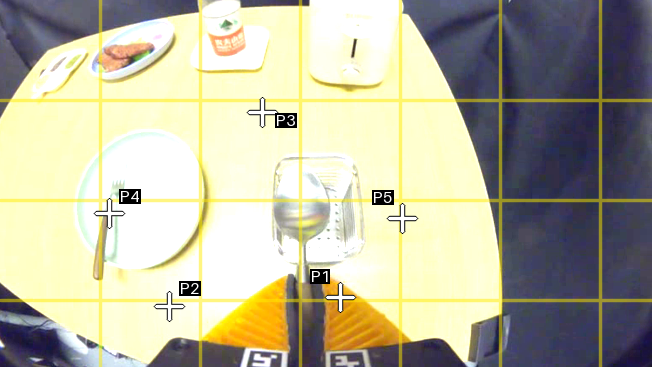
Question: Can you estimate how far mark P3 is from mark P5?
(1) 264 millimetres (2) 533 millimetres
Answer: 1

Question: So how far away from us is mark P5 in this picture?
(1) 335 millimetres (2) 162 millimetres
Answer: 1

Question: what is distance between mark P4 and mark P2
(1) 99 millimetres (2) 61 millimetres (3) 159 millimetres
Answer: 3

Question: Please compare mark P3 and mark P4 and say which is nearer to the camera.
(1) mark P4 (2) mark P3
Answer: 1

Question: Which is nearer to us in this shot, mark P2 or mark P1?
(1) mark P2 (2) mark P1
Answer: 2

